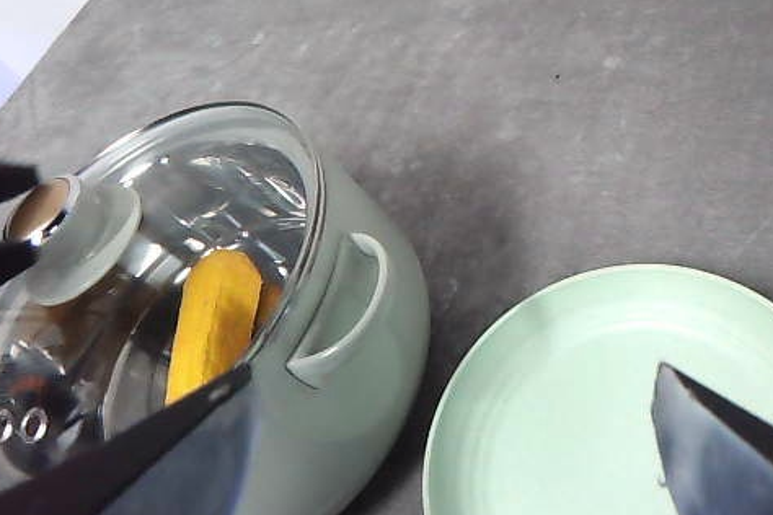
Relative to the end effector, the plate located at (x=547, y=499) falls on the right.
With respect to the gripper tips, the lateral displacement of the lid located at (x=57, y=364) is 0.23m left.
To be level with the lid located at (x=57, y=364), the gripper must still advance 0.26m.
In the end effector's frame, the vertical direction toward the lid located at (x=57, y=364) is down.
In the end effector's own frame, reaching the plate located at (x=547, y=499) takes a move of 0.04m right, 0.18m down and 0.18m forward.
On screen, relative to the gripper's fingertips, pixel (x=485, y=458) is lower.
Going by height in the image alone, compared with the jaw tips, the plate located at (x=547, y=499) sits lower.
